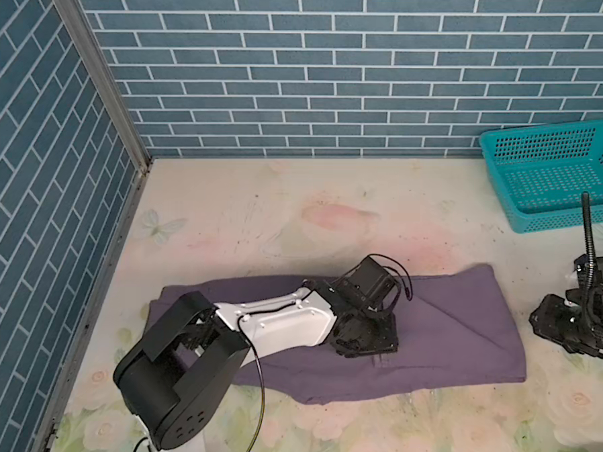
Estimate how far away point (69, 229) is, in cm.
96.0
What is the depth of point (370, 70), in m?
1.07
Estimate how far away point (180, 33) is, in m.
1.00
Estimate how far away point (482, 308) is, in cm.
94.0
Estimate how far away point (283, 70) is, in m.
1.07
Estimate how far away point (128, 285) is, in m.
1.01
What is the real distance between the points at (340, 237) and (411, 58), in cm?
41.5
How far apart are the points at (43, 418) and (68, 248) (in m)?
0.31
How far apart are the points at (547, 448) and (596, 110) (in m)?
0.76
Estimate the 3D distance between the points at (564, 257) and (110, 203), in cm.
102.0
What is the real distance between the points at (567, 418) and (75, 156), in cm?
104.4
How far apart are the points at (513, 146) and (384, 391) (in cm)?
64.8
